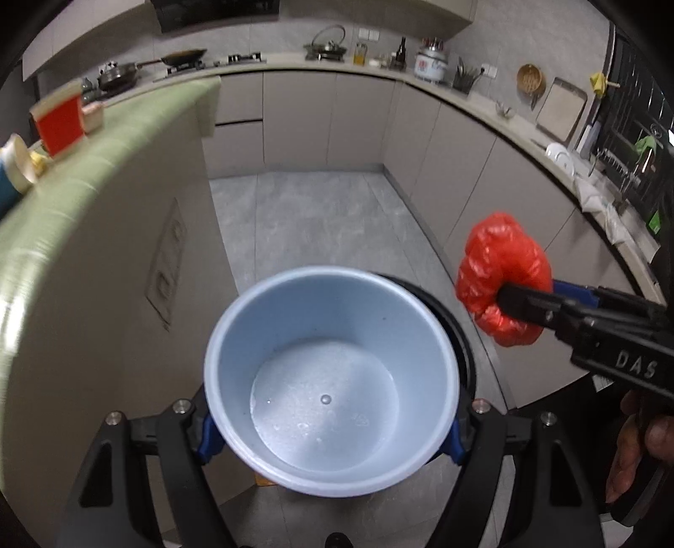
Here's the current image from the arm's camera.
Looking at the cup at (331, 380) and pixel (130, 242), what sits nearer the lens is the cup at (331, 380).
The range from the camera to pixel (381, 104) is 132.8cm.
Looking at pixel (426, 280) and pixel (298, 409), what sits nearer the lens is pixel (298, 409).
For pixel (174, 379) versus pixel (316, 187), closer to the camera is pixel (174, 379).
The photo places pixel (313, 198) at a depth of 152.0cm.
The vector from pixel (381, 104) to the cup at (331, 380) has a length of 175.7cm.
